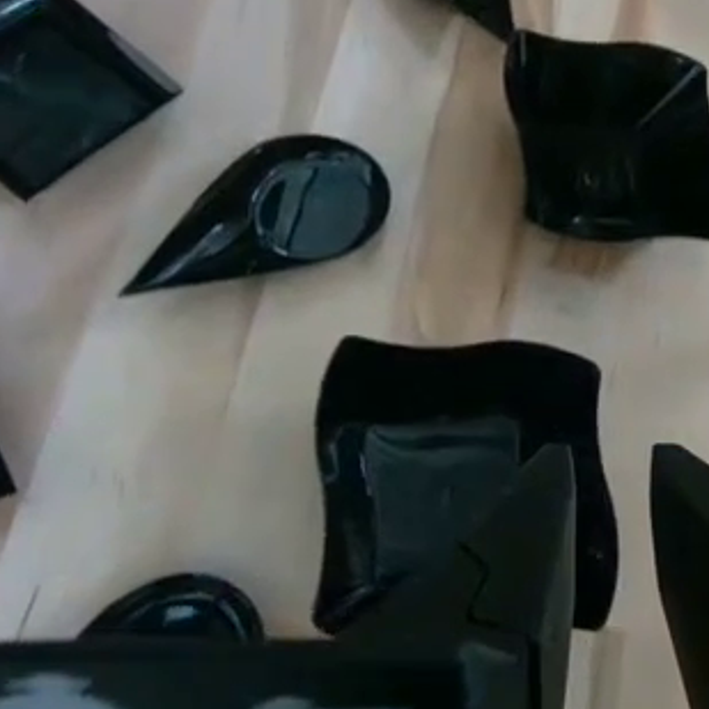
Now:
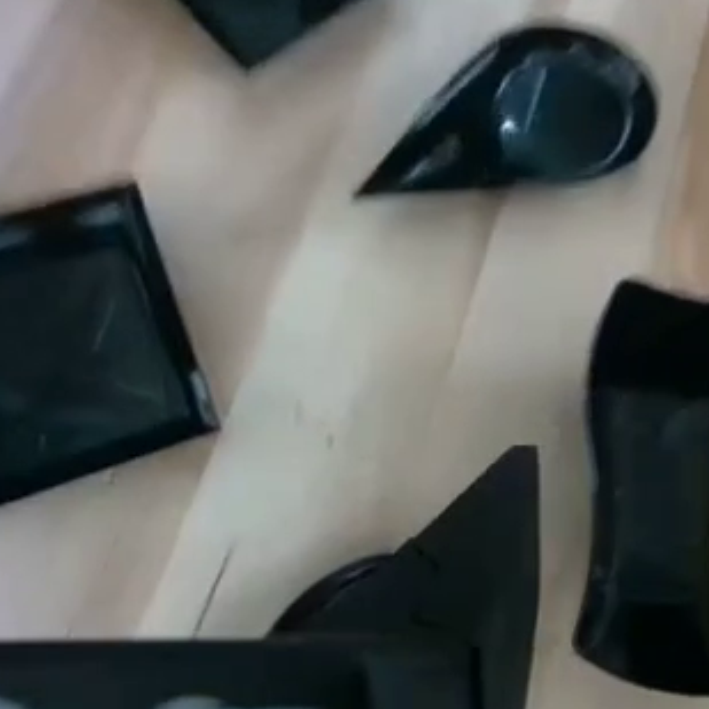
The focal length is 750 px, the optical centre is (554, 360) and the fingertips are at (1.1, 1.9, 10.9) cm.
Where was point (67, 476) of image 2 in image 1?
out of view
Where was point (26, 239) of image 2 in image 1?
out of view
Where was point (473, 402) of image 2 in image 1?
[246, 448]
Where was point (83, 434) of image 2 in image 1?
out of view
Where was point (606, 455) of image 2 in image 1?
[355, 475]
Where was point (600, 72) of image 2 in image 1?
[339, 171]
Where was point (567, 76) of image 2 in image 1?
[312, 177]
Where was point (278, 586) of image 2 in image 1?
[81, 614]
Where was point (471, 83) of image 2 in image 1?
[225, 190]
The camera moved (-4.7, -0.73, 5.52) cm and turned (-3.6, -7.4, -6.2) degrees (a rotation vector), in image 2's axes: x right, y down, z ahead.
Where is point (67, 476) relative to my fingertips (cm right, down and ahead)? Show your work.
Match in image 1: out of view, so can't triangulate
Depth ≈ 15.6 cm
Right of the camera ≈ -10.3 cm
Down from the camera ≈ 2.4 cm
Offset = (right, down, depth) - fingertips = (-10.3, 2.4, 15.6) - (1.1, 1.9, 10.9) = (-11.4, 0.5, 4.7) cm
Between the fingers? no
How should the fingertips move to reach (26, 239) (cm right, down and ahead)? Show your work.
Match in image 1: out of view, so can't triangulate
Depth ≈ 16.6 cm
Right of the camera ≈ -11.9 cm
Down from the camera ≈ -2.7 cm
Offset = (right, down, depth) - fingertips = (-11.9, -2.7, 16.6) - (1.1, 1.9, 10.9) = (-13.0, -4.6, 5.7) cm
Between the fingers? no
